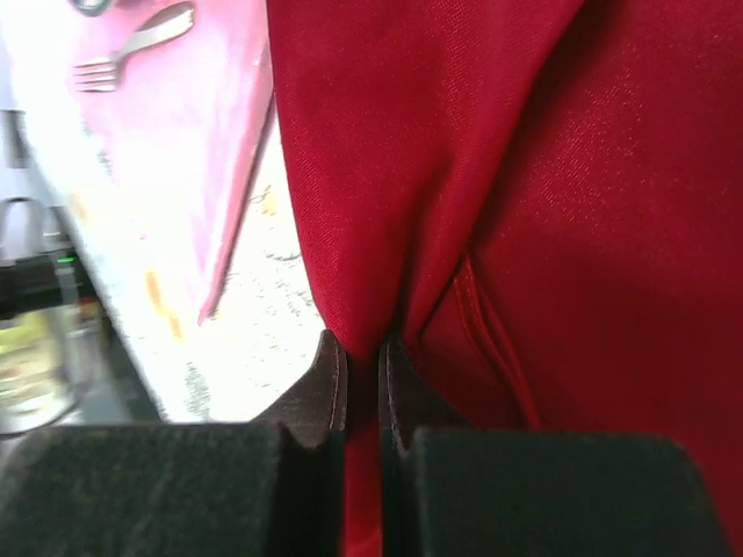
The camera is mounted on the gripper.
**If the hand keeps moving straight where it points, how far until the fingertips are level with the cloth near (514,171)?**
0.8 cm.

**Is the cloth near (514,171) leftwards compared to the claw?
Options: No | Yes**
No

